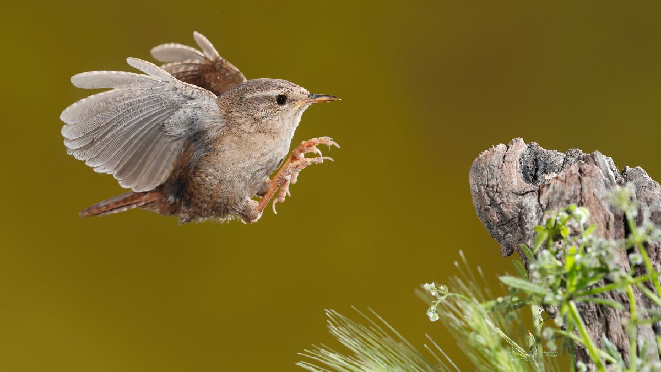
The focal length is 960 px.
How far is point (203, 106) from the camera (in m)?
0.288
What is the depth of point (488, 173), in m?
0.252
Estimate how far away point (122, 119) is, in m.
0.281
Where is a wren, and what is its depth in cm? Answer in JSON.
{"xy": [191, 135], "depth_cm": 29.4}
